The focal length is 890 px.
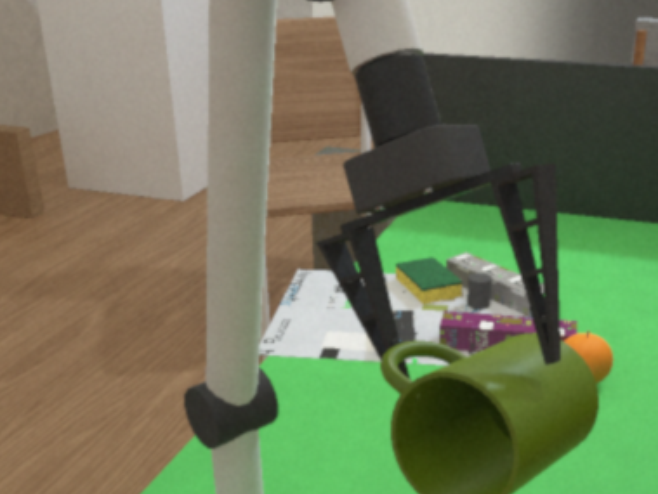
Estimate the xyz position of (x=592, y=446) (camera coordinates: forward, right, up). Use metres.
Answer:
(1.014, 0.310, -0.234)

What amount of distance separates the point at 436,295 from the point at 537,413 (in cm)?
92.7

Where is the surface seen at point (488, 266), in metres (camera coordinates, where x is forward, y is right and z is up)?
(1.420, 0.257, -0.031)

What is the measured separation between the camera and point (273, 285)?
2914 millimetres

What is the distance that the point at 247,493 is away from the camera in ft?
2.594

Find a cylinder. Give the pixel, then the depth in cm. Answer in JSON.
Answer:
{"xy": [480, 292], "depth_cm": 134.4}

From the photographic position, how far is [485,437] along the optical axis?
0.542 m

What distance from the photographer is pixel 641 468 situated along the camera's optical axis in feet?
3.184

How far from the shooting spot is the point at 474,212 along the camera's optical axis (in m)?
1.759

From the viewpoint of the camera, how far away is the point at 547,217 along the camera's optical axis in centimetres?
46.6

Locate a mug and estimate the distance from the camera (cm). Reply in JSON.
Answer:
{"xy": [471, 432], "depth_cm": 53.6}

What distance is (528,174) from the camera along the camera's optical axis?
46.1 centimetres

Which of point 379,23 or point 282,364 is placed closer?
point 379,23

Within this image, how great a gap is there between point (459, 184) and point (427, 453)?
6.05 inches

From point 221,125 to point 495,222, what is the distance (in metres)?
1.150

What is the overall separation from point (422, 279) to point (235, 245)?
0.760m

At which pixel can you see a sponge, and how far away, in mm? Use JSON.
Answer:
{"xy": [427, 279], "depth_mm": 1395}

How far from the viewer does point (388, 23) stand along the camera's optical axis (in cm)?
50.1
